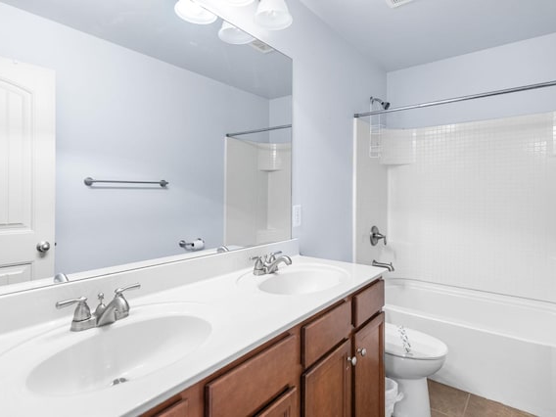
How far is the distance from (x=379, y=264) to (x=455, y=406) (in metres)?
1.06

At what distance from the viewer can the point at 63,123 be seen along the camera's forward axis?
971mm

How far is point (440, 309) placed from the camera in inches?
102

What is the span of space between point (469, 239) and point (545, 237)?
19.1 inches

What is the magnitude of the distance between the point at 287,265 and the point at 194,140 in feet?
2.40

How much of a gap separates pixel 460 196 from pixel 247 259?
6.59 feet

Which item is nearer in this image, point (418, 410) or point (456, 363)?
point (418, 410)

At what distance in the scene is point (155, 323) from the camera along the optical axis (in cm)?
93

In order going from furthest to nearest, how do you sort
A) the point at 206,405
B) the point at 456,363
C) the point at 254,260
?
the point at 456,363
the point at 254,260
the point at 206,405

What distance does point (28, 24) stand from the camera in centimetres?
89

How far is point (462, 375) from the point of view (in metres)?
2.02

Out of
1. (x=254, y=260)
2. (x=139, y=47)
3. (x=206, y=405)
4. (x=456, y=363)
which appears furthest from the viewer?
(x=456, y=363)

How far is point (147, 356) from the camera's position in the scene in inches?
35.8

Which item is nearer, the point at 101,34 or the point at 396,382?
the point at 101,34

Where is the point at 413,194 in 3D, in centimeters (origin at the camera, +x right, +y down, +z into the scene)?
(123, -13, 287)

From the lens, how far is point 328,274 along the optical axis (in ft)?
5.08

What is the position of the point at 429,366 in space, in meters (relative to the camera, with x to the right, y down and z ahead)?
(0.80, 0.83, 1.67)

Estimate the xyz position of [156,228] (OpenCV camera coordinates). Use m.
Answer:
(-0.46, 0.08, 1.21)

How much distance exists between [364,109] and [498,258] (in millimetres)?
1578

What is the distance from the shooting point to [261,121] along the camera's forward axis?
1708mm

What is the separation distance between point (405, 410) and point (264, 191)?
4.68ft

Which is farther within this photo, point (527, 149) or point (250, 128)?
point (527, 149)

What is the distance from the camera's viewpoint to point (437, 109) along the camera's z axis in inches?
109
